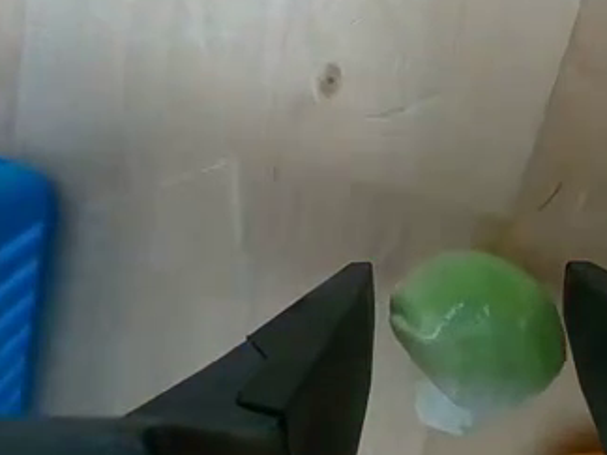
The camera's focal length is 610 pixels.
The distance from the camera to the small green vegetable at [478, 328] is 0.089 m.
Relative to the camera, the spot at pixel [197, 236] sits at a depth of 0.119 m.
From the viewpoint of this photo, the spot at pixel [8, 208] is 0.108 m away.
